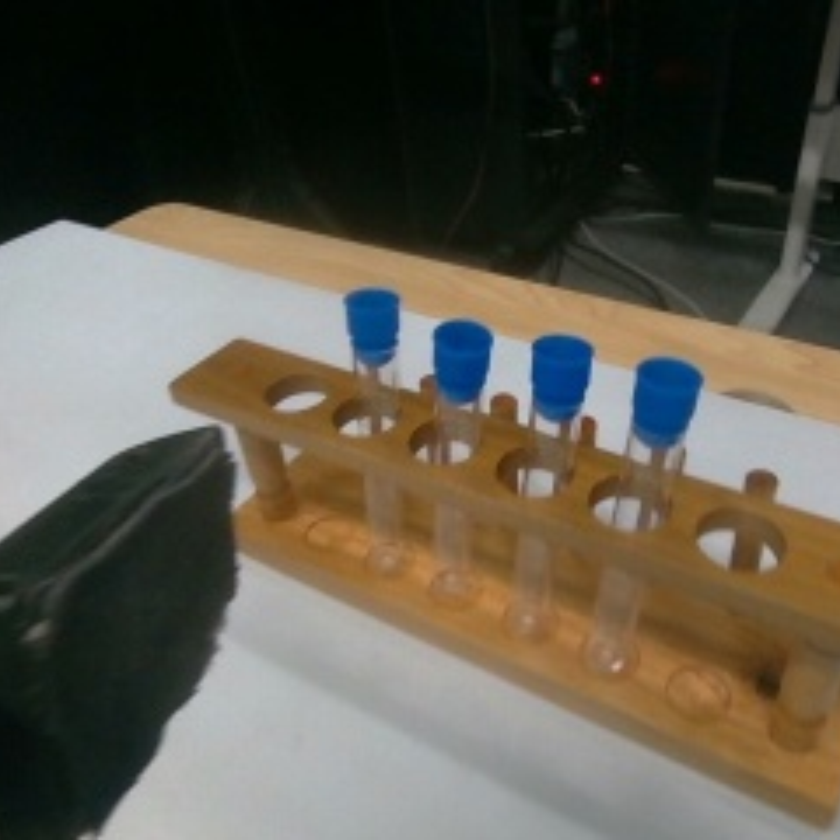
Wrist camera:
In a per-half count of items, which half's total, right or left, does the wooden test-tube rack at (838, 593) not add to?
Left.
In a left-right mirrored copy of this photo, which side shows the end test tube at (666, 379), left or right?
Left.
Want the wooden test-tube rack at (838, 593) farther from the image centre? Push it from which side, right or left?
Left.
